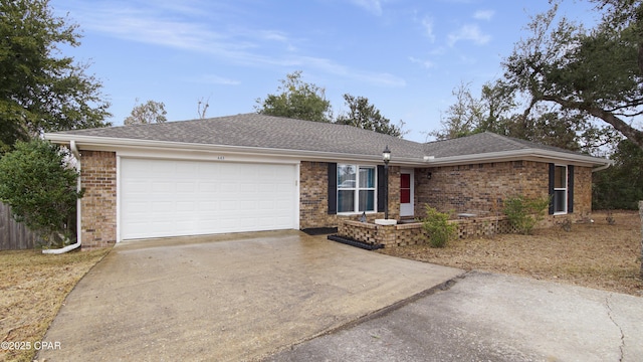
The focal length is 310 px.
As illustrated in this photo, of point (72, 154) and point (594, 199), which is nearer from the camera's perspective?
point (72, 154)

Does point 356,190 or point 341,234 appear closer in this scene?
point 341,234

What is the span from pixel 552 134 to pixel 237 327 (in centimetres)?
2177

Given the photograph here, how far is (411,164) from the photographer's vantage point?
11.0m

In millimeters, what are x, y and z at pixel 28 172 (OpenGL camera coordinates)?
(-5599, 163, -5973)

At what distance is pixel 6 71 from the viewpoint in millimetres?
13070

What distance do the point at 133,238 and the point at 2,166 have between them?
2.65 metres

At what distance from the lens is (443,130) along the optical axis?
2775cm

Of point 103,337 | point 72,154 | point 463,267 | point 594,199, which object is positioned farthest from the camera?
point 594,199

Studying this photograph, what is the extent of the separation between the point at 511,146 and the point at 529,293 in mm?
6806

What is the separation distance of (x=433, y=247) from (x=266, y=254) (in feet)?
11.7

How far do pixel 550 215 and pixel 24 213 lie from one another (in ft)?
45.7

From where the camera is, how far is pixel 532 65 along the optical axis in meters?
16.4

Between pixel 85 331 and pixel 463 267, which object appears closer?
pixel 85 331

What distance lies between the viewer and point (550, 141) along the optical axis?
18609 mm

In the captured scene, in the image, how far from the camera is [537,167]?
9586mm

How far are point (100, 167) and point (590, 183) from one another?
1595 centimetres

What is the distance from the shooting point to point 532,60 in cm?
1630

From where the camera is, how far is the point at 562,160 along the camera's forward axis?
10133 mm

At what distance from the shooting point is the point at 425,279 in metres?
4.57

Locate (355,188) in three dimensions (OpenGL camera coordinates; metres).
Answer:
(1.06, -0.24, -9.83)

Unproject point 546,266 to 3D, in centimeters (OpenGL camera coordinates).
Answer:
(388, -148, -539)

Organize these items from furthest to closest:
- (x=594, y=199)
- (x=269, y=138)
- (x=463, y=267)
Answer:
(x=594, y=199) > (x=269, y=138) > (x=463, y=267)
